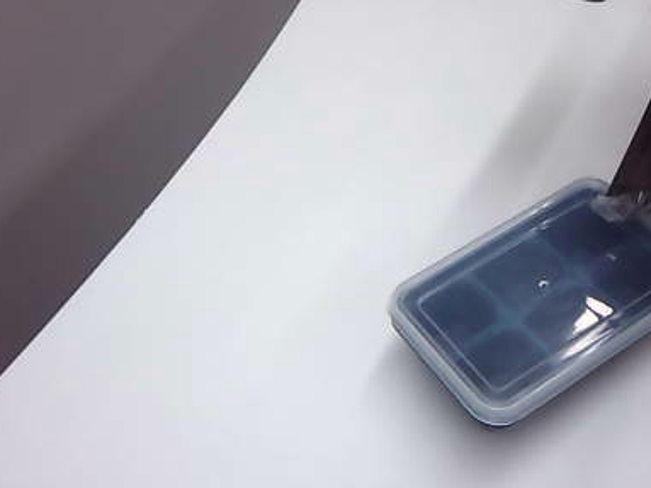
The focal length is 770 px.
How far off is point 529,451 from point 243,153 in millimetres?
215

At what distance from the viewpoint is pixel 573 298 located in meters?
0.296

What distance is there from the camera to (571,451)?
29.1cm

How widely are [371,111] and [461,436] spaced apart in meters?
0.198

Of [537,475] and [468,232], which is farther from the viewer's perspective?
[468,232]

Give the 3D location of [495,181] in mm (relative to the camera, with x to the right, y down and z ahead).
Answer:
(85, -32, 384)

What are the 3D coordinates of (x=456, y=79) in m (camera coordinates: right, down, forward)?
(0.076, -0.095, 0.440)

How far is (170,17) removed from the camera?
2.716 ft

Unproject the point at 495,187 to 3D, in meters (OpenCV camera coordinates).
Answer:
(0.085, -0.028, 0.381)

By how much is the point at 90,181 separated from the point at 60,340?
502 millimetres

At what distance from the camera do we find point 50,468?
31.0 cm

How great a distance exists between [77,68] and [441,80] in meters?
0.440

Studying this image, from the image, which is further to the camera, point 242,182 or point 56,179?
point 56,179

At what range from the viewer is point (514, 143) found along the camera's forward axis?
400 mm

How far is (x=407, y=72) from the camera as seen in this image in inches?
17.64

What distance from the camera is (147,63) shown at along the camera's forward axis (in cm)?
82.4

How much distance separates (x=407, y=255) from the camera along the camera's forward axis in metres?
0.359

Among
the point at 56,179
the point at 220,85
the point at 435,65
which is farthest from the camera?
the point at 220,85

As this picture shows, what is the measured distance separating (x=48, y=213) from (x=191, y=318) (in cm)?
49.7

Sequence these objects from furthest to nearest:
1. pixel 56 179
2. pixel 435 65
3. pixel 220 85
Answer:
pixel 220 85 > pixel 56 179 > pixel 435 65

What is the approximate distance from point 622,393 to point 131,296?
21.7cm

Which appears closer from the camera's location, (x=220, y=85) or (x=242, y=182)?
(x=242, y=182)

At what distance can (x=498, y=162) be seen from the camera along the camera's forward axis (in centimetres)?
39.3
